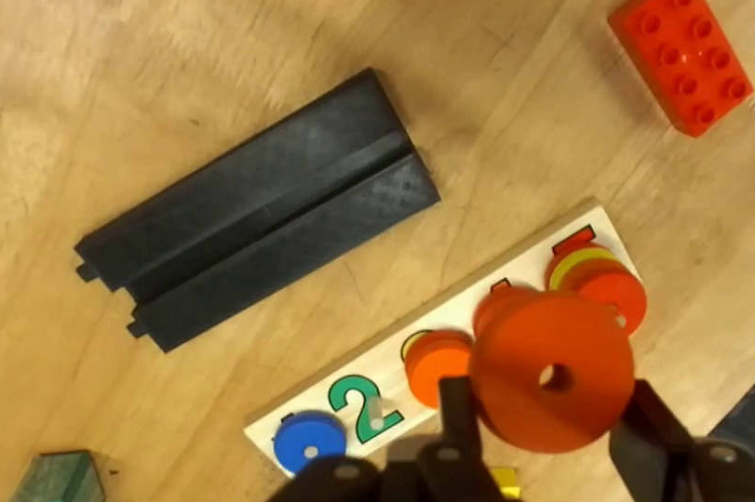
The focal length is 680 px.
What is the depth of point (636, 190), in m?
0.33
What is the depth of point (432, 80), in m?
0.30
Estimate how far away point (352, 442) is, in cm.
36.3
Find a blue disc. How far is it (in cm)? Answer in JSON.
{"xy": [310, 429], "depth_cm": 34.5}
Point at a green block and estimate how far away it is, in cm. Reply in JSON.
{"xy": [58, 499], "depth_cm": 32.4}
